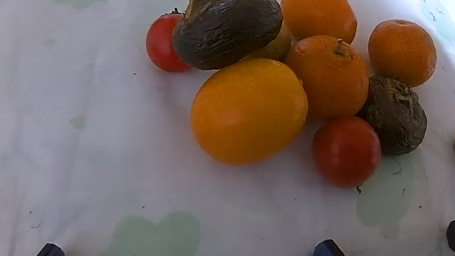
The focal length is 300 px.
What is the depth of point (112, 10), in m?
0.154
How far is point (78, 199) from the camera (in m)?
0.118
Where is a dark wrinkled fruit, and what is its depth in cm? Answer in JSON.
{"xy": [223, 25], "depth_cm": 9.2}
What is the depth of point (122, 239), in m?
0.112
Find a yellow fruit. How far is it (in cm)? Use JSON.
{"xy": [250, 108], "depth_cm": 9.5}
